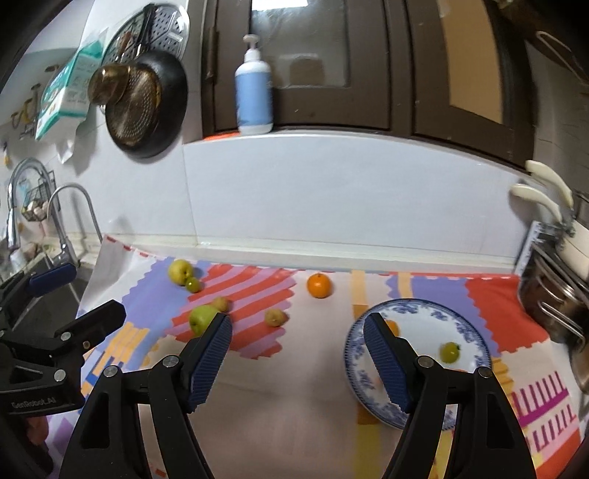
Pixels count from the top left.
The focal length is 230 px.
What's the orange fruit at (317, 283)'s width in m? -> 0.039 m
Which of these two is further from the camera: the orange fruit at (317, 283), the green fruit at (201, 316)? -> the orange fruit
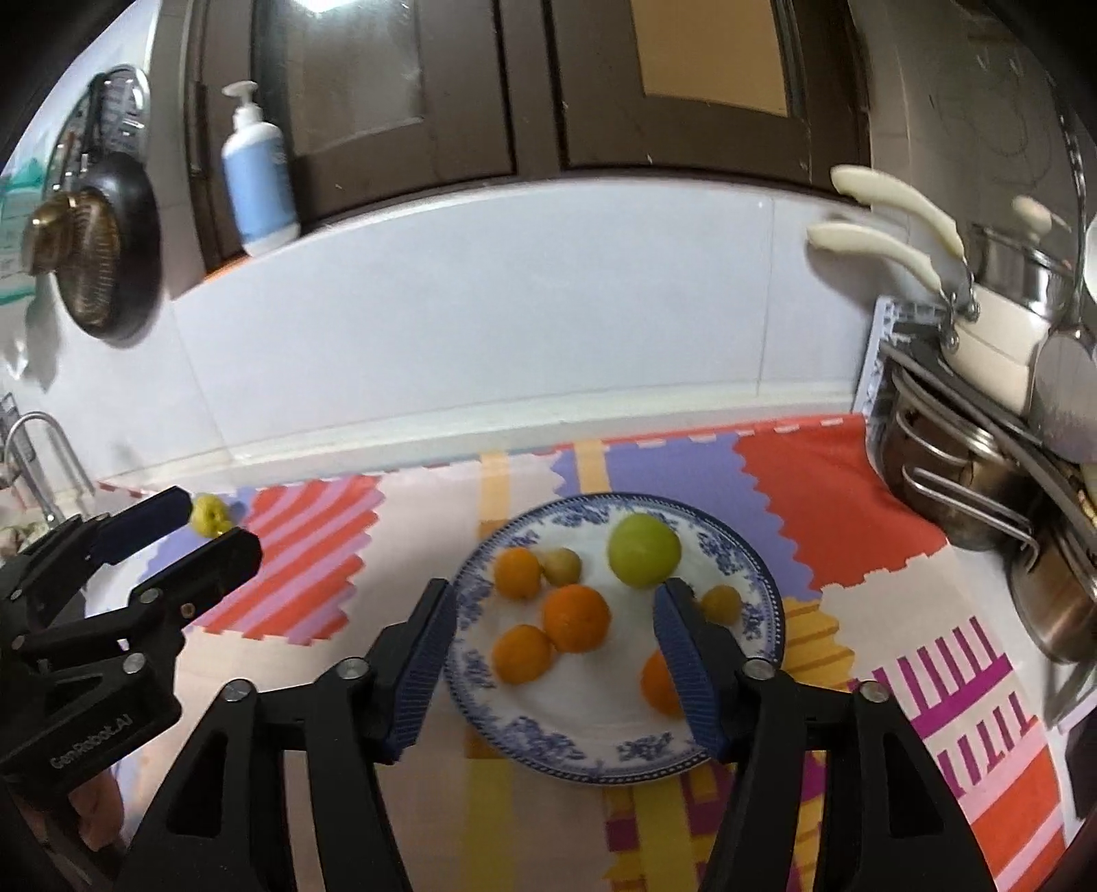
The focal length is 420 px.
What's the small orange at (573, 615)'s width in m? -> 0.039 m
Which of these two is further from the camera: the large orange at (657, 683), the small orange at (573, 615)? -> the small orange
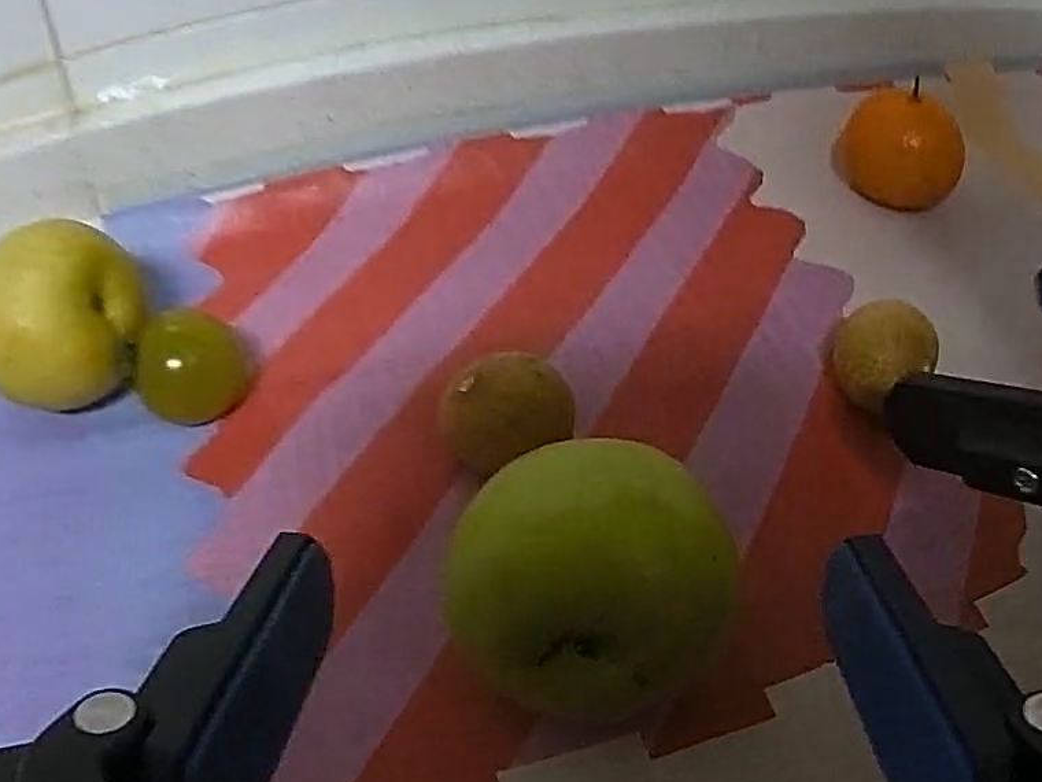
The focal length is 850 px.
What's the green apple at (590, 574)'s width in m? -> 0.046 m
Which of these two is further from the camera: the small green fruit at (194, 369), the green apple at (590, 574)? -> the small green fruit
